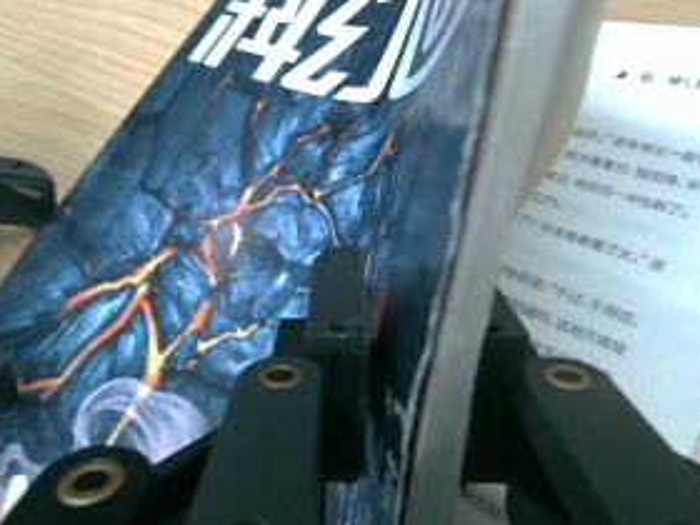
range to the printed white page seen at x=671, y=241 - 122 millimetres
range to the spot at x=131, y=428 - 133 millimetres
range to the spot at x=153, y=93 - 186 millimetres
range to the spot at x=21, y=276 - 170 millimetres
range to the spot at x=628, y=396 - 113 millimetres
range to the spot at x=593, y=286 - 125 millimetres
